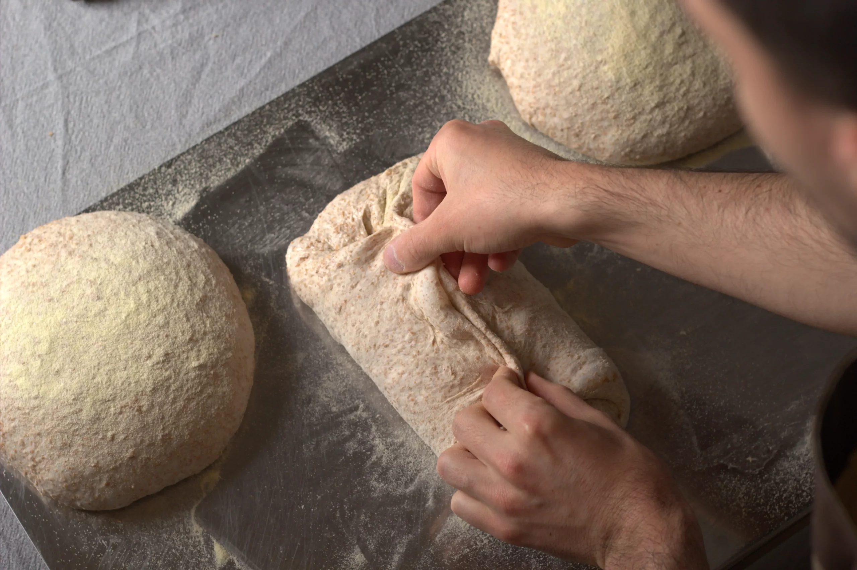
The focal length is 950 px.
How long is the whole wheat dough seen at (435, 316) in actual size? Tell me briefly.
29.0 cm.
I want to know how far the whole wheat dough seen at (435, 316) is from the camera. Tell me briefly.
Roughly 71.3 cm from the viewpoint.
